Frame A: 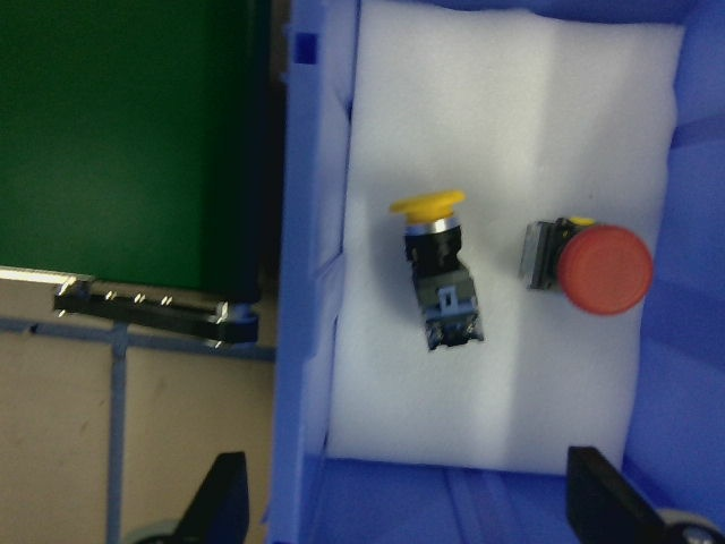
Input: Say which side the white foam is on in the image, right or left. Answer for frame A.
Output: Right.
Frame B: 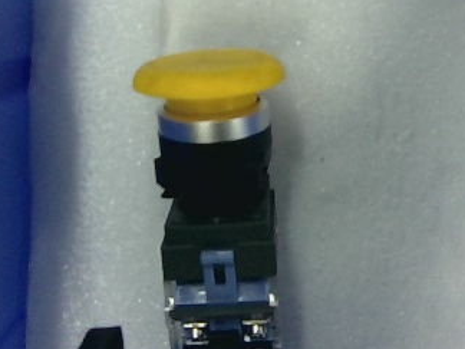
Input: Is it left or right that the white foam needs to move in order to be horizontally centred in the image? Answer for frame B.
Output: Left.
